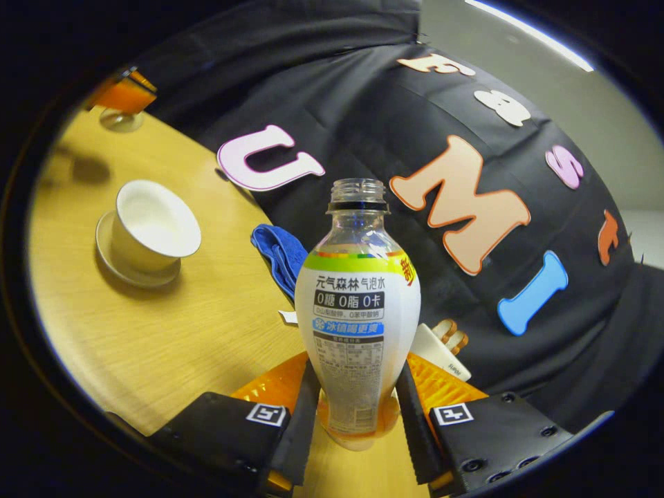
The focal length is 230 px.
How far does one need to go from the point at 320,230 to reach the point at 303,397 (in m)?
0.606

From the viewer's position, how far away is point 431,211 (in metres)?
0.574

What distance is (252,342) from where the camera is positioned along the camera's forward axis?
235mm

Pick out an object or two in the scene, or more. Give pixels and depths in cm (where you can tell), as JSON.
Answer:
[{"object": "teacup", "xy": [154, 226]}, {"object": "uncapped water bottle", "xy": [357, 305]}, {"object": "blue towel", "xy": [279, 252], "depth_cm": 42.6}]

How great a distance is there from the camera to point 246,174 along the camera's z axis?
611 millimetres

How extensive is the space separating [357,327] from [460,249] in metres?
0.581

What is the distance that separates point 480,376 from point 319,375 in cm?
68.4

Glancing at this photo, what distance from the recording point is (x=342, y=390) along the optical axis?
9.2 cm

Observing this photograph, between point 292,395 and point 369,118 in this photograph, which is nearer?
point 292,395

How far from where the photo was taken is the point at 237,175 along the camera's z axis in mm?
599

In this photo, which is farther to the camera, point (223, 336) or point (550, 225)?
point (550, 225)

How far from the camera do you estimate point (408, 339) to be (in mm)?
88

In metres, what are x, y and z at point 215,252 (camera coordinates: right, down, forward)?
(-0.188, 0.006, 0.322)

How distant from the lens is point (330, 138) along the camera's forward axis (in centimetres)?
67.5

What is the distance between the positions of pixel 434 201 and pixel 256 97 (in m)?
0.727

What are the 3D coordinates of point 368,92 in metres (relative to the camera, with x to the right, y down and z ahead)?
(0.116, -0.710, 0.666)

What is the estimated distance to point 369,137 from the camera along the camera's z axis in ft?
2.105

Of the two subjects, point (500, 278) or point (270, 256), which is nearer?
point (270, 256)
